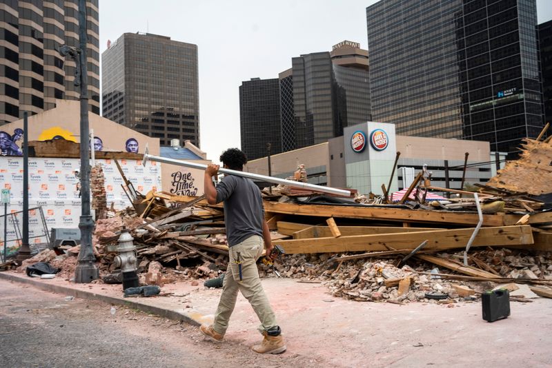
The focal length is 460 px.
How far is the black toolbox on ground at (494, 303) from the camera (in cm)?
458.2
